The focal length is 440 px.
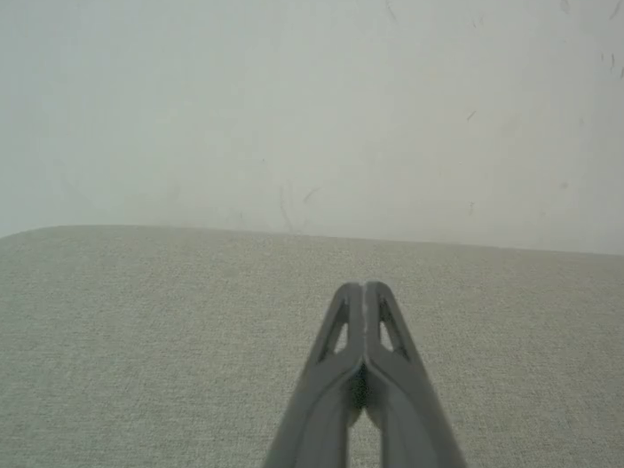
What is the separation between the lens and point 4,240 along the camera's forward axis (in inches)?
19.19

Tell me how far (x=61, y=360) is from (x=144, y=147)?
0.355 m

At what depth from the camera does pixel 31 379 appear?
0.286 metres

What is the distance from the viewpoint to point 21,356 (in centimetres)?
30.6

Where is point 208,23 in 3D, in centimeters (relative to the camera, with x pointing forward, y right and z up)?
(50.5, -11.4, 23.4)

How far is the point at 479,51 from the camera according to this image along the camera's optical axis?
489 millimetres

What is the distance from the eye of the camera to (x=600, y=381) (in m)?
0.263

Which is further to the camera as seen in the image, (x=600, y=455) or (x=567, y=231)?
(x=567, y=231)

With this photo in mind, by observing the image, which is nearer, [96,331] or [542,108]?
[96,331]

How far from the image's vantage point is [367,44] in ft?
1.636

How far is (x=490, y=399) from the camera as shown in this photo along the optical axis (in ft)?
0.836

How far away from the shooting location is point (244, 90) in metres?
0.542

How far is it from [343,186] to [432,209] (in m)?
0.131

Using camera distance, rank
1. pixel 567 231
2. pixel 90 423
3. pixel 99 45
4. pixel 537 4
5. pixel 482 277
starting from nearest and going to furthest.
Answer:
pixel 90 423 < pixel 482 277 < pixel 537 4 < pixel 99 45 < pixel 567 231

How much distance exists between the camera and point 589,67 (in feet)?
1.587

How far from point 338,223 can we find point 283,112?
0.172 metres

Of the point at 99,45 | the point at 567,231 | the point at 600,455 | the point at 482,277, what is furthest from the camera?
the point at 567,231

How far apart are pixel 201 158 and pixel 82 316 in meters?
0.299

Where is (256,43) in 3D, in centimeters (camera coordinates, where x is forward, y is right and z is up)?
(51.1, -6.2, 21.8)

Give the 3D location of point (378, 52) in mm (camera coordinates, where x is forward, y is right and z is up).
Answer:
(503, 77, 211)

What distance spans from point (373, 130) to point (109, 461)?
44.1cm

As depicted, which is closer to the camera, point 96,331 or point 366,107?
point 96,331

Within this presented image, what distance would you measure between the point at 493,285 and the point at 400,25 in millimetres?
311
